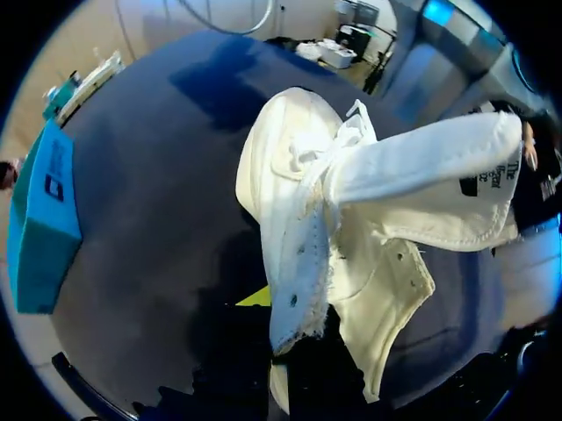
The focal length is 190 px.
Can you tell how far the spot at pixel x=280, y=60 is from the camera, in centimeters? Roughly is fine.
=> 34
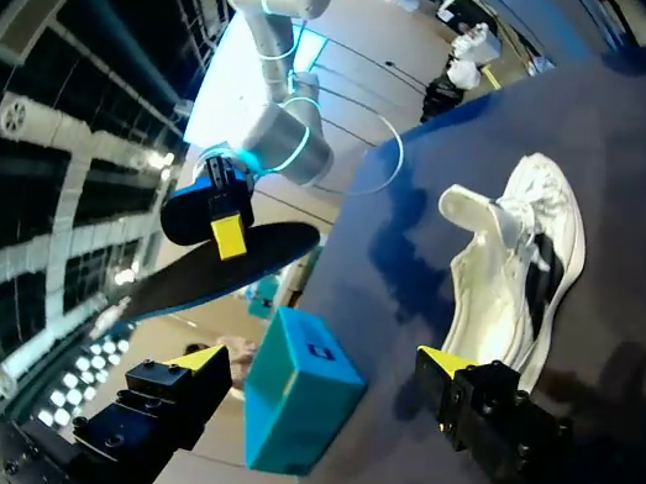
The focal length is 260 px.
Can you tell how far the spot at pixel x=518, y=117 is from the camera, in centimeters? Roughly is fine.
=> 31
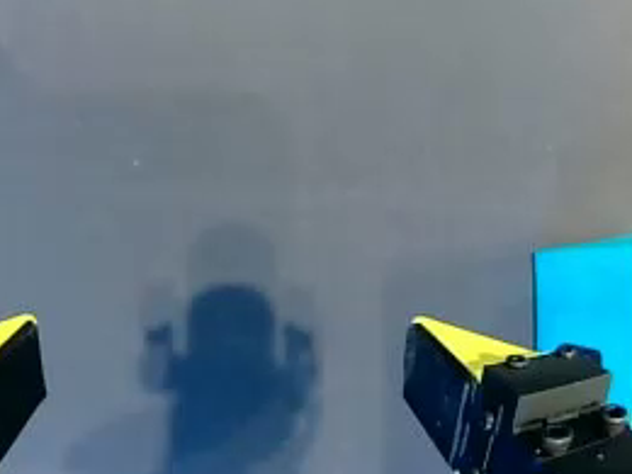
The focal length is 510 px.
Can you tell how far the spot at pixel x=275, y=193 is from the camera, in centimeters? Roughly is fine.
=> 40
